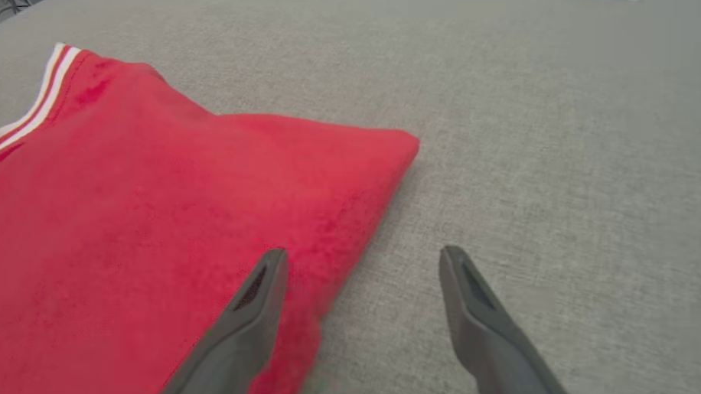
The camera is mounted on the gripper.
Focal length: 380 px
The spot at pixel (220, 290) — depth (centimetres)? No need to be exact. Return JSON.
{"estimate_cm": 12}
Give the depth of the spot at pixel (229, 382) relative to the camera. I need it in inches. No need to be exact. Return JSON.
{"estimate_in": 3}
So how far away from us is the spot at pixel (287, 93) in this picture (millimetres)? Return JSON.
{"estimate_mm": 218}
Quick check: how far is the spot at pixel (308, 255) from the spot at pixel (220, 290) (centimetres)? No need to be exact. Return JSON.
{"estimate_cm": 3}
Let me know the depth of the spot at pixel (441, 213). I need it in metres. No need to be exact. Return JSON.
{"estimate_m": 0.15}
